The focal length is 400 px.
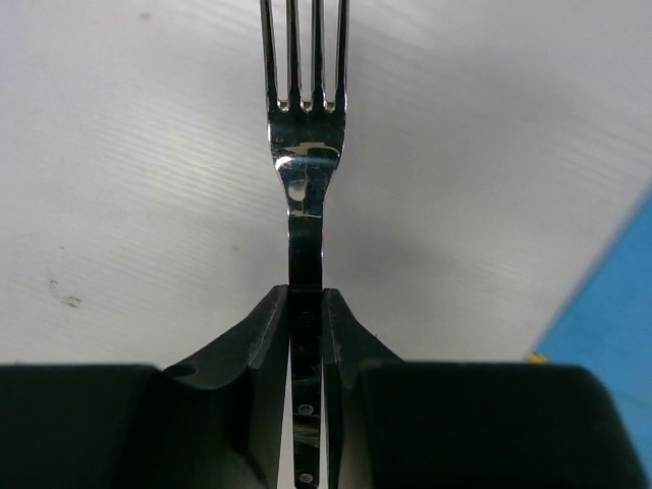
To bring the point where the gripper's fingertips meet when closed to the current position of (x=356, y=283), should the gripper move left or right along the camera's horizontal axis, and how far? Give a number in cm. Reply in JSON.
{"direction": "right", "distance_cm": 2.1}

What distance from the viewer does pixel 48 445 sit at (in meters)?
0.030

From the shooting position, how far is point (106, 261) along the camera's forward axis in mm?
179

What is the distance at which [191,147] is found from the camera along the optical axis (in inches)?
6.25

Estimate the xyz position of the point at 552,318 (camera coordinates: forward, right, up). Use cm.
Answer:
(19.1, 11.2, -3.3)

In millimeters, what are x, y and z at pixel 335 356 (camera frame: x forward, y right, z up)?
(83, 3, -22)

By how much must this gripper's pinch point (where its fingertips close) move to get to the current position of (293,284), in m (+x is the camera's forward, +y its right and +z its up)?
(-0.018, -0.004, 0.006)

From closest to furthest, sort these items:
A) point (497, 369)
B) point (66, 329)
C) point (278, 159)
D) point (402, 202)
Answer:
point (497, 369) → point (278, 159) → point (402, 202) → point (66, 329)

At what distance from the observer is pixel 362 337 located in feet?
0.311

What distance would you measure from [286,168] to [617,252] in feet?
0.512

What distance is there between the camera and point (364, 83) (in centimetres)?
14.9

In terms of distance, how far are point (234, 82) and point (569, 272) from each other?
16.7 centimetres

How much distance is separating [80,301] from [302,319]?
12.2 cm

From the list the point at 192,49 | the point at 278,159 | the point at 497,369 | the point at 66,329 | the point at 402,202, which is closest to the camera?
the point at 497,369

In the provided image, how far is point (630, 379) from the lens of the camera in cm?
20.5

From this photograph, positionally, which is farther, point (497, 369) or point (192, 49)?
point (192, 49)

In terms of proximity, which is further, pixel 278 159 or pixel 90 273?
pixel 90 273

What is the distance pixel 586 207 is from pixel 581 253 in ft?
0.071

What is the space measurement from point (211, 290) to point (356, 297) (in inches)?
2.66

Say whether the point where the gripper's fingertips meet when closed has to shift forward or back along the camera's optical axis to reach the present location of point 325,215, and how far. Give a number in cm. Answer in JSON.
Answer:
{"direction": "forward", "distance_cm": 2.1}

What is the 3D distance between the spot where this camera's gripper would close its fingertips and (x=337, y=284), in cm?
3.7

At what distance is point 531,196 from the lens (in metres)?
0.167

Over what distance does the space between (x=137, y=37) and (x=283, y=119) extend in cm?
7.2

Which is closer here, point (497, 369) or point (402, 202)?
point (497, 369)

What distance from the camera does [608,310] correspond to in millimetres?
189

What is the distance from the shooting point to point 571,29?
142 mm

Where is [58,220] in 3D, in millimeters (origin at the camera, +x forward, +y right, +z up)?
(172, -115, 13)
